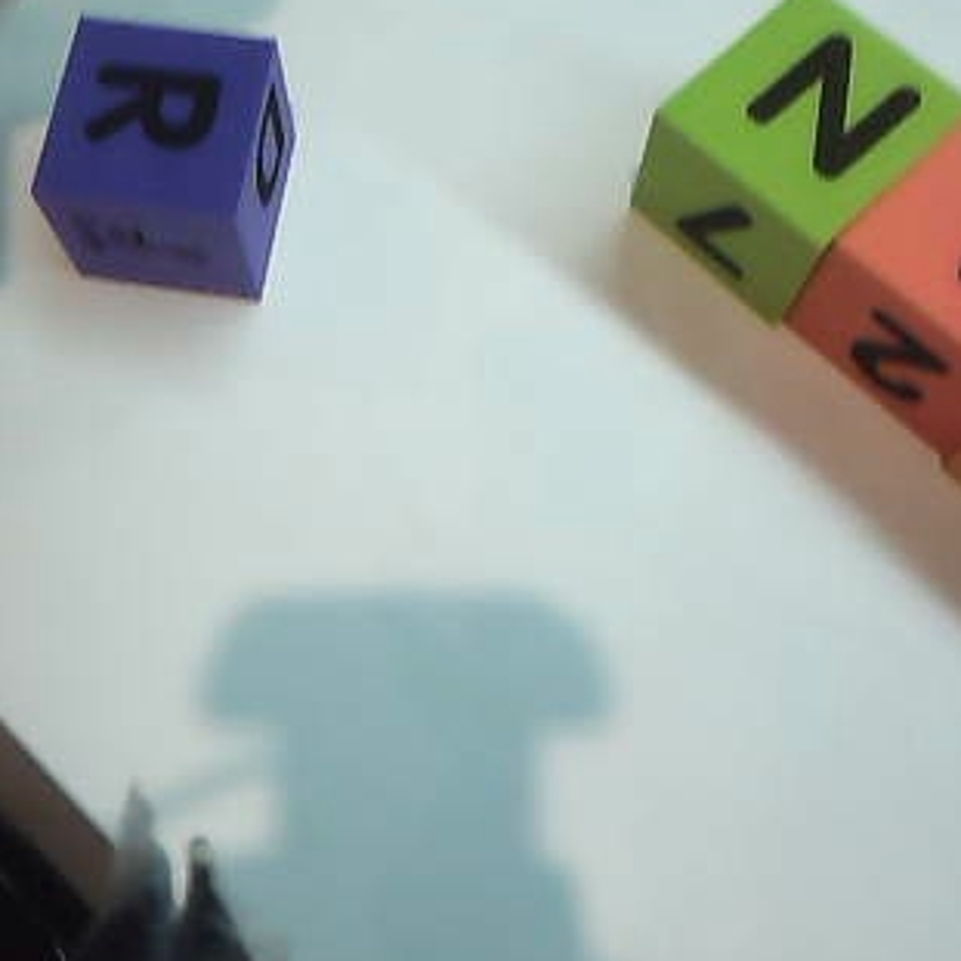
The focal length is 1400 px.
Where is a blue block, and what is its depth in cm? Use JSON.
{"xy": [159, 183], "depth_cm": 33.3}
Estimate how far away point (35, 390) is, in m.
0.369
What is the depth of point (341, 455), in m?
0.356
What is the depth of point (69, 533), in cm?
35.5
